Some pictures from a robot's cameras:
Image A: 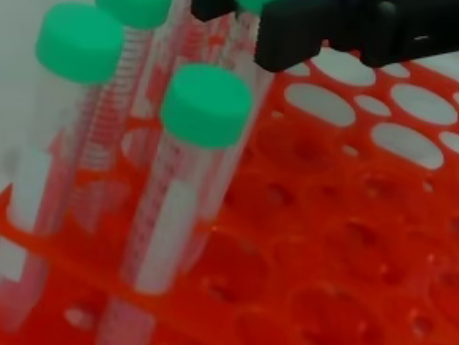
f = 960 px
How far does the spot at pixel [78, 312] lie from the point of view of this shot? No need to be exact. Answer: about 31 cm
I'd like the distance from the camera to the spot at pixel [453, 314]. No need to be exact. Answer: about 31 cm
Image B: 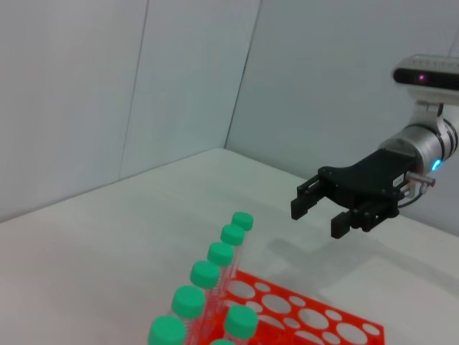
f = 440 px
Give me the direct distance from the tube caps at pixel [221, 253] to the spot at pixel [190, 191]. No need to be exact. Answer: about 39 cm
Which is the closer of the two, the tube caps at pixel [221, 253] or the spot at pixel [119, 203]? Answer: the tube caps at pixel [221, 253]
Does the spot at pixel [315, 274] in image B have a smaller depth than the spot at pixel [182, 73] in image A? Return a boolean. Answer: false
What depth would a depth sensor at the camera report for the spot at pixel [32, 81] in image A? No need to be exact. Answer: about 41 cm
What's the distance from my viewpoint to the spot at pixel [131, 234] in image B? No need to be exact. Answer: about 57 cm
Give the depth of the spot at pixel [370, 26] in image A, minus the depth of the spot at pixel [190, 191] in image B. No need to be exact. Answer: -48 cm
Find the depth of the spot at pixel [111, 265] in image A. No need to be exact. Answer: about 27 cm
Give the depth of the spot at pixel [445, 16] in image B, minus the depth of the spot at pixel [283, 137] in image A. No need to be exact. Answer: 45 cm
